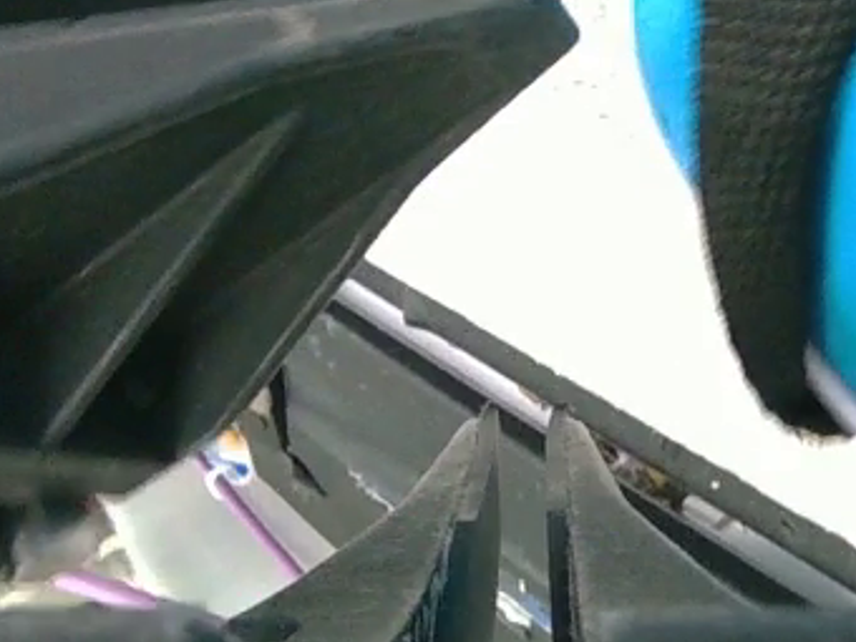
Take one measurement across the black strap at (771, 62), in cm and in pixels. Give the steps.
Physical size: about 1.4 cm
Edges: (700, 57), (843, 68)
Apparent size = sqrt((843 - 700)^2 + (68 - 57)^2) = 143 px
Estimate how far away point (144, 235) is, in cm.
11.0
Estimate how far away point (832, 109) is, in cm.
9.4
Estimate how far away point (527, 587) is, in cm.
28.4
